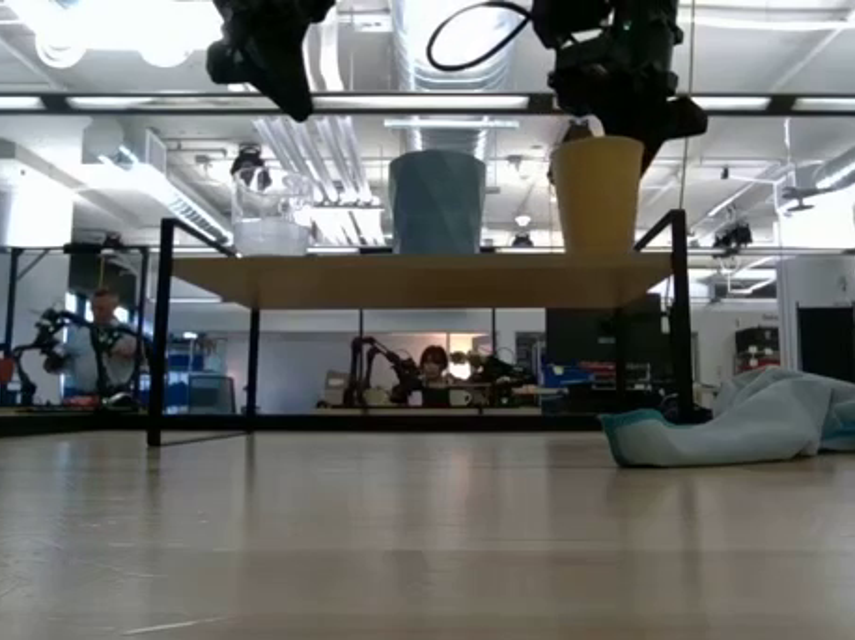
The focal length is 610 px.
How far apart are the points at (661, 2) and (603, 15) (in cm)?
6.2
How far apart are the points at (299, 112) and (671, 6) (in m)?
0.347
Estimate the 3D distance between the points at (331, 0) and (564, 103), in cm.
24.4
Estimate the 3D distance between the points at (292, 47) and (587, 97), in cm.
28.2
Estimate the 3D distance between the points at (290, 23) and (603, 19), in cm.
30.1
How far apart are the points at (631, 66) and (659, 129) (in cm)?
7.9
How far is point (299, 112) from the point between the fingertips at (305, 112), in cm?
0.7
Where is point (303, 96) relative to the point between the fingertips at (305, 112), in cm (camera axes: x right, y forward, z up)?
0.1, -1.4, 1.0
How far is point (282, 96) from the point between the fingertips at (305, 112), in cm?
2.5
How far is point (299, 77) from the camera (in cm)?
55.1
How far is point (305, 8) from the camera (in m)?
0.585
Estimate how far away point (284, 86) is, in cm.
54.6
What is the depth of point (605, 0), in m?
0.570
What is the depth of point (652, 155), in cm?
55.6
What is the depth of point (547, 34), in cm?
60.6
